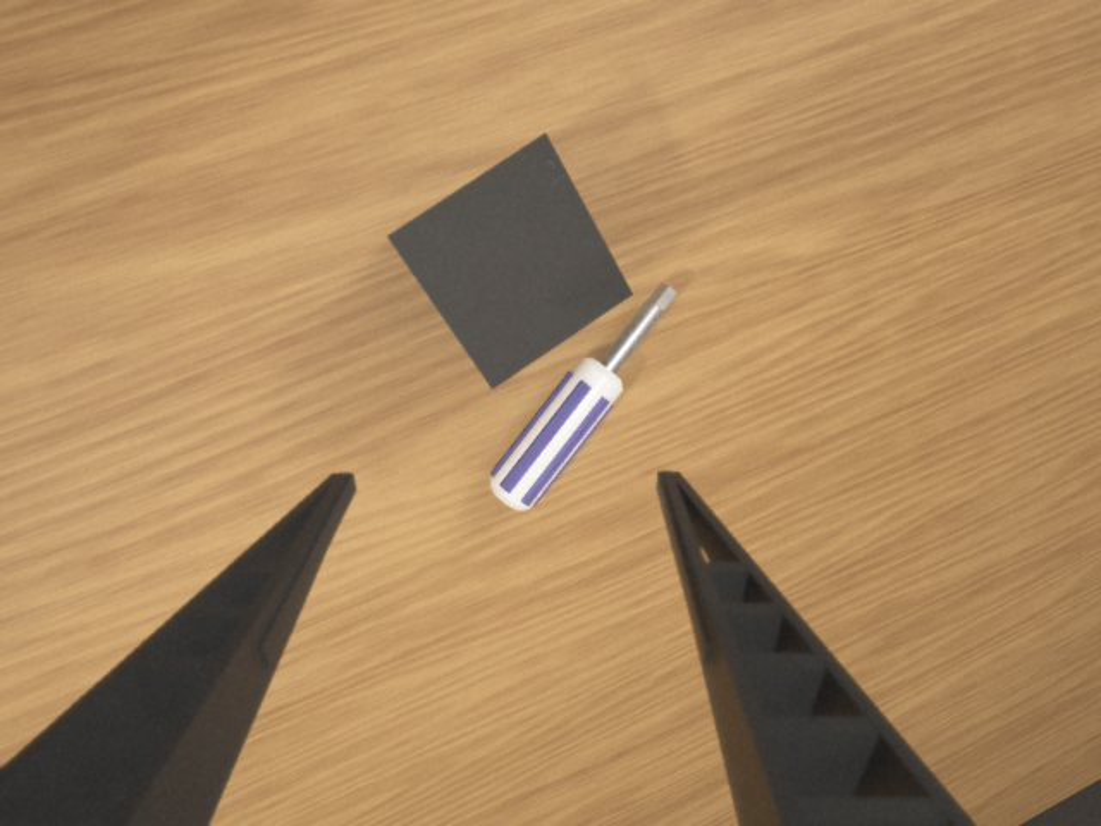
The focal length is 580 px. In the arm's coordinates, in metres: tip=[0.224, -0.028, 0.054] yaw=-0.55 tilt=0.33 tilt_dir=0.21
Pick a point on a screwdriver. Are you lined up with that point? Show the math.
Screwdriver: pixel (572, 413)
Going straight down, the gripper lands at: (452, 363)
Error right in the image ≈ 0.046 m
Error up in the image ≈ -0.019 m
Image right, in the arm's axes = (cos(yaw), sin(yaw)) = (cos(-0.55), sin(-0.55)) = (0.853, -0.523)
Image up, in the arm's axes = (-sin(yaw), cos(yaw)) = (0.523, 0.853)
Move = error right · image right + error up · image up = 0.046 · (0.853, -0.523) + (-0.019) · (0.523, 0.853) = (0.029, -0.040) m
New position = tip + move = (0.224, -0.028) + (0.029, -0.040) = (0.253, -0.068) m
Length of the move = √(0.029² + (-0.040)²) = 0.049 m
Lined up (within 0.02 m)? 0.049 ≥ 0.02, so no
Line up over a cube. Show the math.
Cube: pixel (513, 262)
Going straight down, the gripper lands at: (452, 363)
Error right in the image ≈ 0.017 m
Error up in the image ≈ 0.042 m
Image right, in the arm's axes = (cos(yaw), sin(yaw)) = (cos(-0.55), sin(-0.55)) = (0.853, -0.523)
Image up, in the arm's axes = (-sin(yaw), cos(yaw)) = (0.523, 0.853)
Move = error right · image right + error up · image up = 0.017 · (0.853, -0.523) + 0.042 · (0.523, 0.853) = (0.036, 0.027) m
New position = tip + move = (0.224, -0.028) + (0.036, 0.027) = (0.260, -0.001) m
Length of the move = √(0.036² + 0.027²) = 0.045 m
Lined up before the move (within 0.02 m)? 0.045 ≥ 0.02, so no
